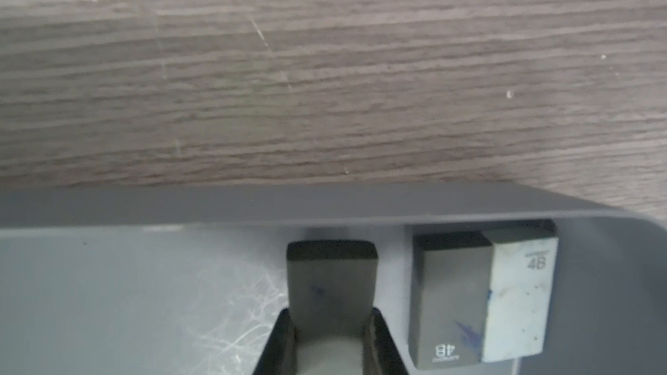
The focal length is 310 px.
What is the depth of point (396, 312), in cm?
11.7
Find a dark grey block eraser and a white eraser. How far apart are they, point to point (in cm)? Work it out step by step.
Dark grey block eraser: pixel (451, 256), depth ≈ 10.4 cm
White eraser: pixel (524, 246), depth ≈ 10.6 cm
Offset in the image plane ≈ 2.6 cm
Depth offset = 10.6 - 10.4 = 0.2 cm
Distance = √(offset in the image plane² + depth offset²) = √(2.6² + 0.2²) = 2.6 cm
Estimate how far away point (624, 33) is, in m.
0.102
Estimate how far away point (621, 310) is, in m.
0.095
